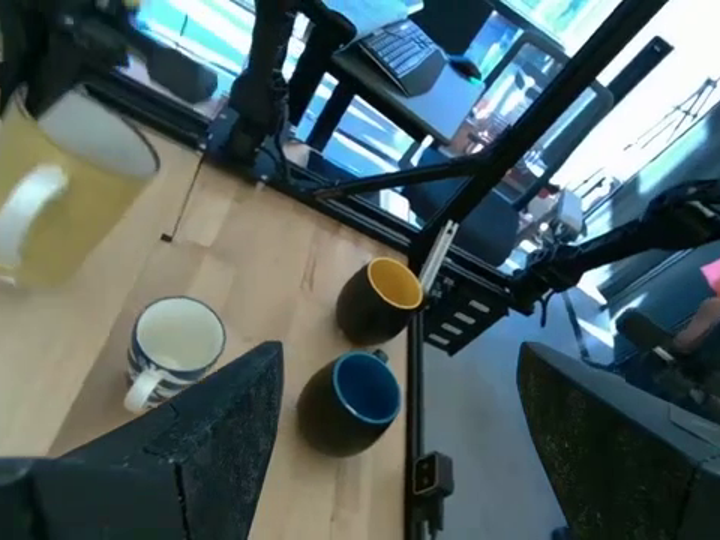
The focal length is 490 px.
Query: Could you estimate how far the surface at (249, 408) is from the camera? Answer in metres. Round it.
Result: Close to 0.08 m.
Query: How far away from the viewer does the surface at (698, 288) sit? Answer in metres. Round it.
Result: Looks like 2.59 m.
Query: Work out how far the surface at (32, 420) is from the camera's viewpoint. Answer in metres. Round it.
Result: Looks like 0.32 m.
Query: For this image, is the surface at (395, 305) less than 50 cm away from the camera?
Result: No.
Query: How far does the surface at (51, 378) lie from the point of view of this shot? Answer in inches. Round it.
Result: It's 13 in away.
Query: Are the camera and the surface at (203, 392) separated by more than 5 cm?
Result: Yes.
